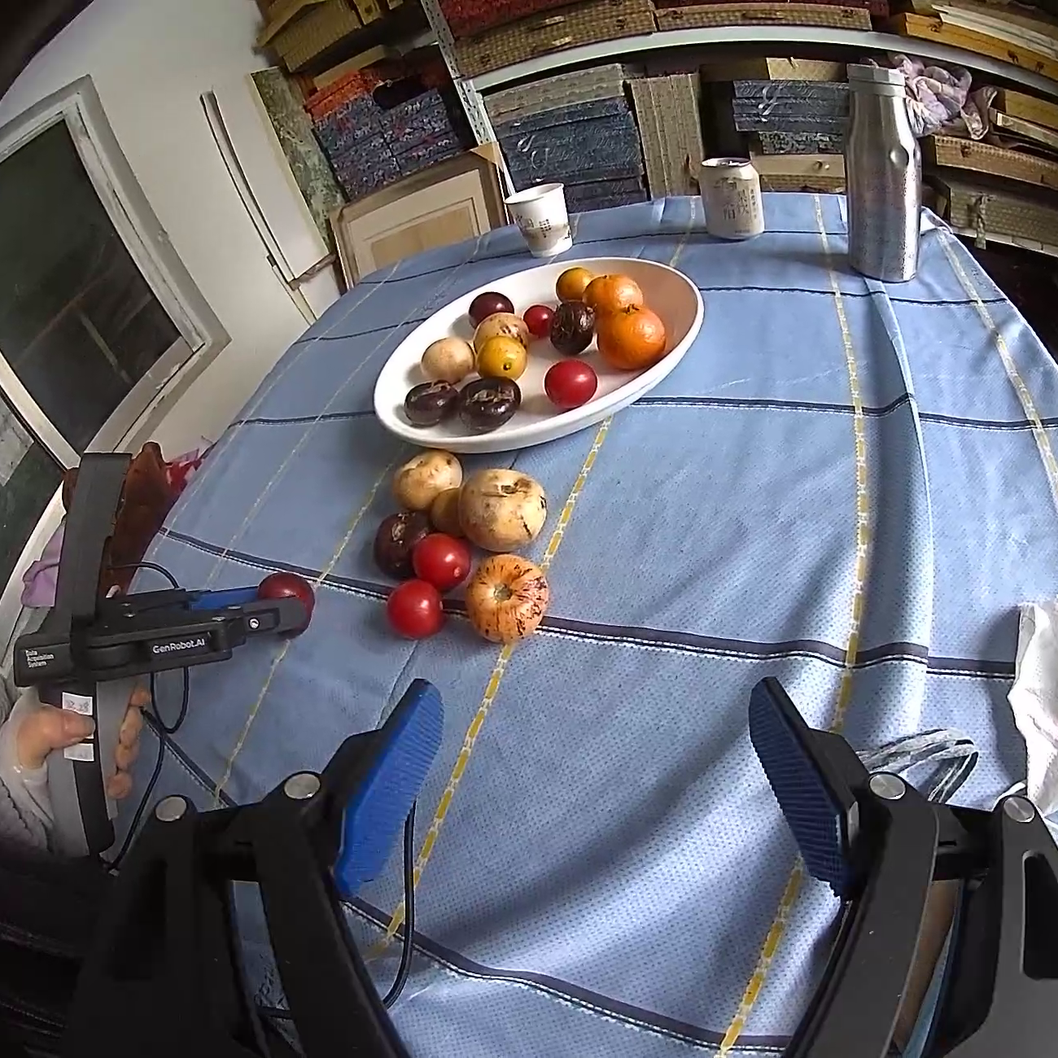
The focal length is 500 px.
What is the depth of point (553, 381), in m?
0.298
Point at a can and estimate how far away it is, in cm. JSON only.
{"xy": [727, 181], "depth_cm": 39.2}
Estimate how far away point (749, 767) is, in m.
0.173
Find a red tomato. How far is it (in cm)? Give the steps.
Position in the image: (416, 615)
Edges: (408, 580), (420, 637)
Span in the image = sqrt((420 - 408)**2 + (637 - 580)**2) = 58 px
True span ~ 2.9 cm
Depth = focal length * true span / span in the image = 500 * 2.9 / 58 = 25.0 cm
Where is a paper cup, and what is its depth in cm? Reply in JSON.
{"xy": [538, 207], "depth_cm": 47.3}
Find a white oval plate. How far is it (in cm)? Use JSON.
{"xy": [669, 291], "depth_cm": 35.2}
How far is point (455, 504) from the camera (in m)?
0.267
